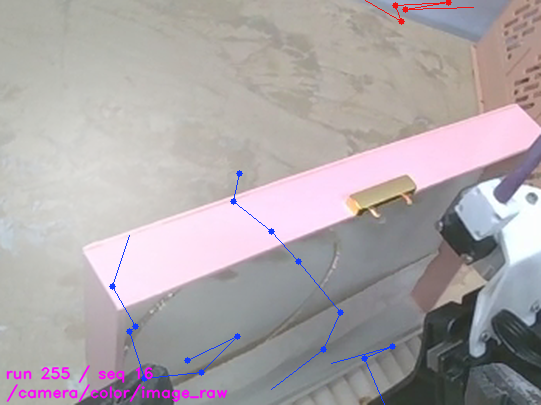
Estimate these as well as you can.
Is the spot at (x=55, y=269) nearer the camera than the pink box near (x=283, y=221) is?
no
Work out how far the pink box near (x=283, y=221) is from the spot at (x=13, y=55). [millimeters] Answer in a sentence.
The 3D distance between the pink box near (x=283, y=221) and the spot at (x=13, y=55) comes to 386 millimeters.
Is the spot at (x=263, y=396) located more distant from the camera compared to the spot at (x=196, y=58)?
no
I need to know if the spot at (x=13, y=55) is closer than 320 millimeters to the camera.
no
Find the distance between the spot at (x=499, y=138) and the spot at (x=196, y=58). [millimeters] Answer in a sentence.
The segment joining the spot at (x=499, y=138) and the spot at (x=196, y=58) has a length of 360 millimeters.
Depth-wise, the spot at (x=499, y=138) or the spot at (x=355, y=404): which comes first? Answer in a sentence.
Out of the spot at (x=499, y=138) and the spot at (x=355, y=404), closest to the camera is the spot at (x=499, y=138).
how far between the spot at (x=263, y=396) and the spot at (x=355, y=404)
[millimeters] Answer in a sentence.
The distance of the spot at (x=263, y=396) from the spot at (x=355, y=404) is about 66 millimeters.
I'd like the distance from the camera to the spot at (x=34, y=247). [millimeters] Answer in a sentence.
From the lens, the spot at (x=34, y=247) is about 480 millimeters away.
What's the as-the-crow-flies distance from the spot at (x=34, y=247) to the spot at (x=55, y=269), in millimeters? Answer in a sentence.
From the spot at (x=34, y=247) to the spot at (x=55, y=269) it is 21 millimeters.
